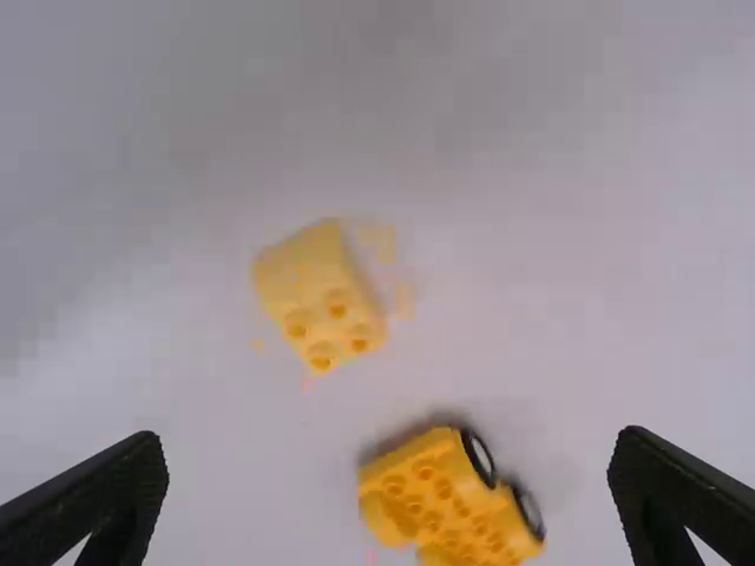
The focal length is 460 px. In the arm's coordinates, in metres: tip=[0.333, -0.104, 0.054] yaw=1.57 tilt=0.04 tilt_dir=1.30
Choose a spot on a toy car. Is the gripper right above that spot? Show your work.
Toy car: pixel (433, 494)
Spot straight below the gripper: (379, 272)
Error right in the image ≈ 0.021 m
Error up in the image ≈ -0.099 m
Image right, in the arm's axes = (cos(yaw), sin(yaw)) = (cos(1.57), sin(1.57)) = (0.001, 1.000)
Image up, in the arm's axes = (-sin(yaw), cos(yaw)) = (-1.000, 0.001)
Move = error right × image right + error up × image up = 0.021 × (0.001, 1.000) + (-0.099) × (-1.000, 0.001) = (0.099, 0.021) m
Goal = tip + move = (0.333, -0.104) + (0.099, 0.021) = (0.432, -0.083) m
Distance to move = √(0.099² + 0.021²) = 0.101 m
Lined up (within 0.02 m)? 0.101 ≥ 0.02, so no
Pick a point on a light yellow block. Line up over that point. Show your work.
Light yellow block: pixel (313, 288)
Spot straight below the gripper: (379, 272)
Error right in the image ≈ -0.023 m
Error up in the image ≈ 0.005 m (measured parallel to the ground, though from here the point appears below the landing spot)
Image right, in the arm's axes = (cos(yaw), sin(yaw)) = (cos(1.57), sin(1.57)) = (0.001, 1.000)
Image up, in the arm's axes = (-sin(yaw), cos(yaw)) = (-1.000, 0.001)
Move = error right × image right + error up × image up = -0.023 × (0.001, 1.000) + 0.005 × (-1.000, 0.001) = (-0.005, -0.023) m
Goal = tip + move = (0.333, -0.104) + (-0.005, -0.023) = (0.328, -0.127) m
Distance to move = √((-0.005)² + (-0.023)²) = 0.024 m
Lined up to begin with (within 0.02 m)? 0.024 ≥ 0.02, so no
